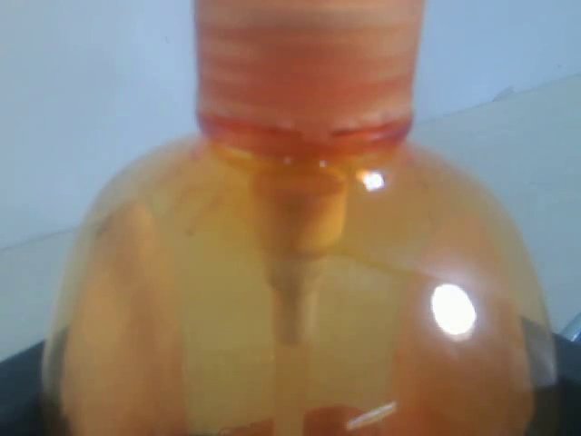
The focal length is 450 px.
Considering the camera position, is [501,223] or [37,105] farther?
[37,105]

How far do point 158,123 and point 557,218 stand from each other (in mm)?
374

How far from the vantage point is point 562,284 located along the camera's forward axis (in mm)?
290

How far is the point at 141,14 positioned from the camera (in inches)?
15.75

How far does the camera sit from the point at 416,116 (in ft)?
1.675

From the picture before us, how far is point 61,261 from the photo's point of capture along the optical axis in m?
0.505

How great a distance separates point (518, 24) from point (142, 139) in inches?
15.81

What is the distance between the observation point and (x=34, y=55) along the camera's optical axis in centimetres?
41.6

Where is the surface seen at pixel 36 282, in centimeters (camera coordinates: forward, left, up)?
(48.4, 27.0, -9.1)

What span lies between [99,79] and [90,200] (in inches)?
6.07

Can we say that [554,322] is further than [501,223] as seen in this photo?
No

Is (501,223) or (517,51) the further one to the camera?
(517,51)

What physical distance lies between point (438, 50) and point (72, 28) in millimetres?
354

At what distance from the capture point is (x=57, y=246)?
0.532 metres

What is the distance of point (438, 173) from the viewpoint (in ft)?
1.423

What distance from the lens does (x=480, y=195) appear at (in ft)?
1.280

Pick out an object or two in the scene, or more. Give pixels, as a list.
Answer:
- bottle (290,300)

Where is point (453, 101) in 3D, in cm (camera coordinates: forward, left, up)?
(49.9, -18.3, 10.7)
